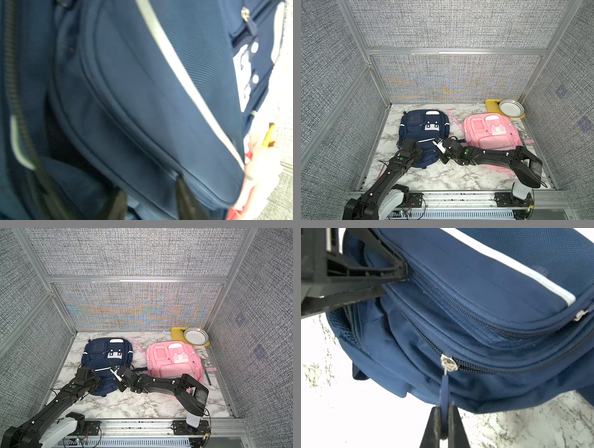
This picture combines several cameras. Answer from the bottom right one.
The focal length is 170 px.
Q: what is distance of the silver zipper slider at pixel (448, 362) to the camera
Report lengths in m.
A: approximately 0.137 metres
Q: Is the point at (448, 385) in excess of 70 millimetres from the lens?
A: yes
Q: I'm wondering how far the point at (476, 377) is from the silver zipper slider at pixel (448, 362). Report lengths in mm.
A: approximately 31 millimetres
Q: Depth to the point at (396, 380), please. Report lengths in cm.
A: approximately 17.1 centimetres
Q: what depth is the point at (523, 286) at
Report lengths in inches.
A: approximately 5.0 inches
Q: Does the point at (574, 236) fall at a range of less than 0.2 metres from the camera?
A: yes
